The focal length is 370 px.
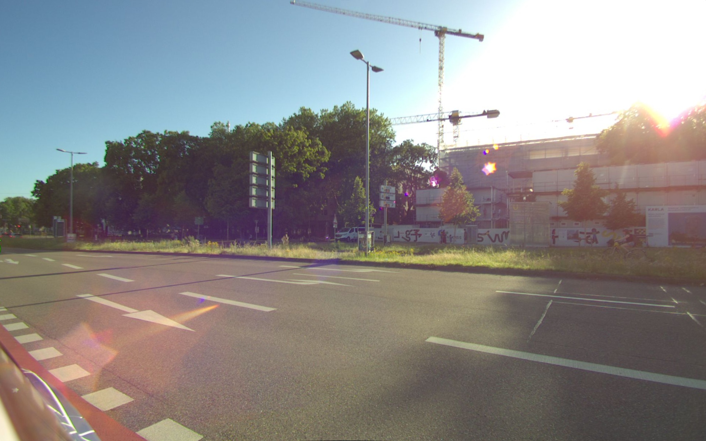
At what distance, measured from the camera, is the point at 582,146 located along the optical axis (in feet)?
242

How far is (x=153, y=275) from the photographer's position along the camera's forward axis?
39.0ft

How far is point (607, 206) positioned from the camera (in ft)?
78.7

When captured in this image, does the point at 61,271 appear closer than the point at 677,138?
Yes

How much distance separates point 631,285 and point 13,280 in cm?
1692

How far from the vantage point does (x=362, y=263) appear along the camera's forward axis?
1361 centimetres

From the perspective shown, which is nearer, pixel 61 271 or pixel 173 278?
pixel 173 278

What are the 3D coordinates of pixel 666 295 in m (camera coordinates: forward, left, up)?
(7.35, -6.38, -1.49)

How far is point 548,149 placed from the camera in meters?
76.7

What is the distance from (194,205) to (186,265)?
47029 mm

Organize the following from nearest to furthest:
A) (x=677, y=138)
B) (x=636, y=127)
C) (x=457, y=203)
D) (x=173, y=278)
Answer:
1. (x=173, y=278)
2. (x=457, y=203)
3. (x=677, y=138)
4. (x=636, y=127)

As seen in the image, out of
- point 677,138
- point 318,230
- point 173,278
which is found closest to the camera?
point 173,278

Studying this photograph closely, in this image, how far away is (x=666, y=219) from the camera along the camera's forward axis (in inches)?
1417

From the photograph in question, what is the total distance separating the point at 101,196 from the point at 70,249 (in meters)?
46.6

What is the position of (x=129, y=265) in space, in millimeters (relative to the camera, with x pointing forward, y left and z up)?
(15448, 9154, -1899)

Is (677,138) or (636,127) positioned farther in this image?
(636,127)

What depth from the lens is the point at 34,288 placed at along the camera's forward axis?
9452 millimetres

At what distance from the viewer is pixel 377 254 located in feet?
50.9

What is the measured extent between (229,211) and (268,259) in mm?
29239

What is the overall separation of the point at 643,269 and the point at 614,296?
9.92 feet

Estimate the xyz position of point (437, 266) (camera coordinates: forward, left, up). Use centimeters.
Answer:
(1198, -295, -151)

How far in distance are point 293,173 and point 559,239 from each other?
3184 centimetres

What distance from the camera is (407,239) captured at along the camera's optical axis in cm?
5255
